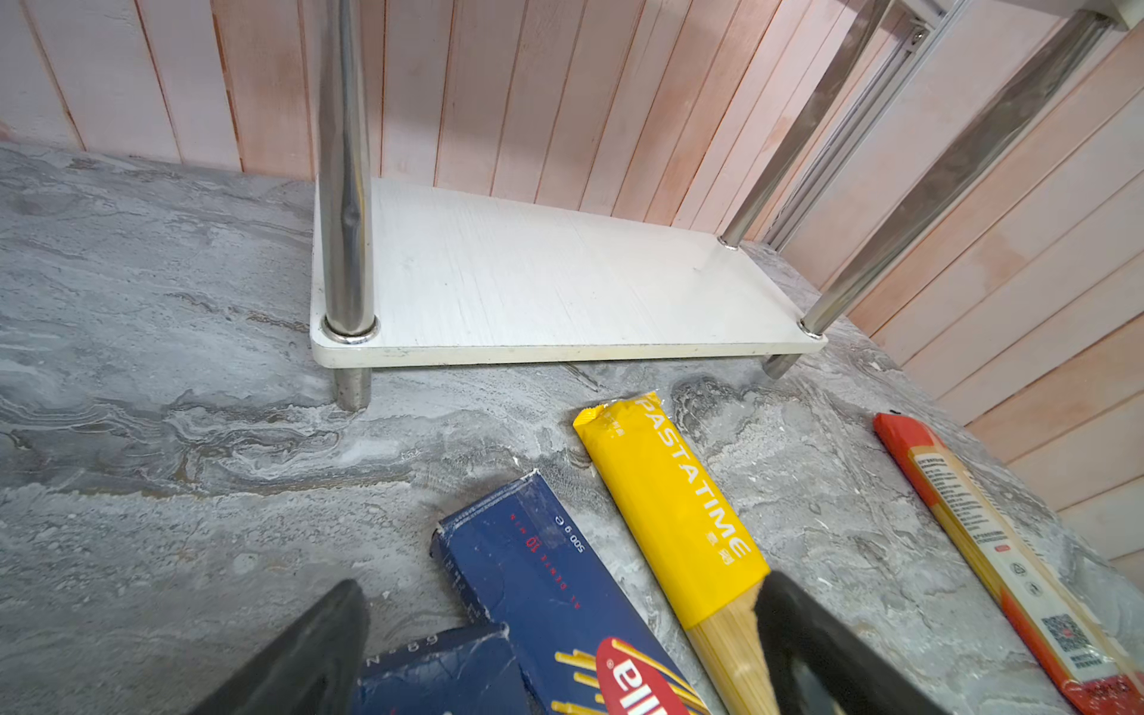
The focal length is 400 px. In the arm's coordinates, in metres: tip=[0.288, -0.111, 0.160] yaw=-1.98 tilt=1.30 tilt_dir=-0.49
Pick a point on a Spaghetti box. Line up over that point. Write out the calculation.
Spaghetti box: pixel (530, 577)
Going straight down, the gripper lands at: (490, 686)
Error right in the image: about 0.020 m
Error up in the image: about 0.049 m
Image right, in the arm's axes = (cos(yaw), sin(yaw)) = (cos(-1.98), sin(-1.98)) = (-0.398, -0.917)
Image up, in the arm's axes = (-sin(yaw), cos(yaw)) = (0.917, -0.398)
Move = error right * image right + error up * image up = 0.020 * (-0.398, -0.917) + 0.049 * (0.917, -0.398) = (0.037, -0.038) m
New position = tip + move = (0.288, -0.111) + (0.037, -0.038) = (0.325, -0.149) m
Length of the move = sqrt(0.037^2 + (-0.038)^2) = 0.053 m
Lined up before the move (within 0.02 m)? 0.053 >= 0.02, so no
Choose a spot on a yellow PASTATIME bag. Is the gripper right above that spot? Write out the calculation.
Yellow PASTATIME bag: pixel (693, 537)
Going straight down, the gripper lands at: (490, 686)
Error right in the image: about 0.134 m
Error up in the image: about 0.090 m
Image right, in the arm's axes = (cos(yaw), sin(yaw)) = (cos(-1.98), sin(-1.98)) = (-0.398, -0.917)
Image up, in the arm's axes = (-sin(yaw), cos(yaw)) = (0.917, -0.398)
Move = error right * image right + error up * image up = 0.134 * (-0.398, -0.917) + 0.090 * (0.917, -0.398) = (0.029, -0.159) m
New position = tip + move = (0.288, -0.111) + (0.029, -0.159) = (0.317, -0.270) m
Length of the move = sqrt(0.029^2 + (-0.159)^2) = 0.162 m
Lined up (within 0.02 m)? 0.162 >= 0.02, so no
